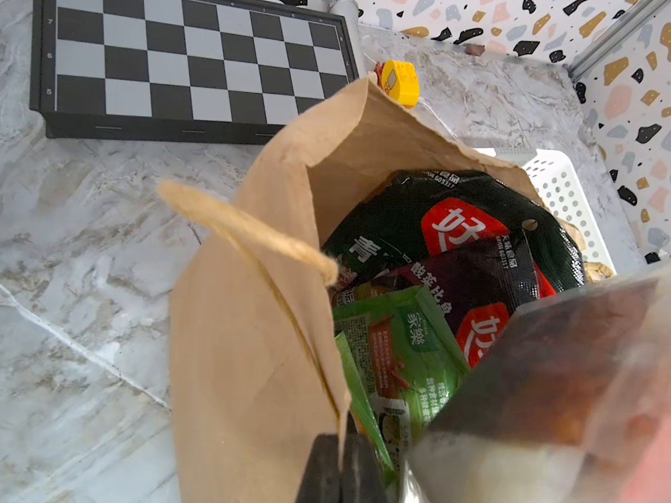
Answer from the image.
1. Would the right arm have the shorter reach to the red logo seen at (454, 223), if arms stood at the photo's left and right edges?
Yes
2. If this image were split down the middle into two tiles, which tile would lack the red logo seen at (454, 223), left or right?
Left
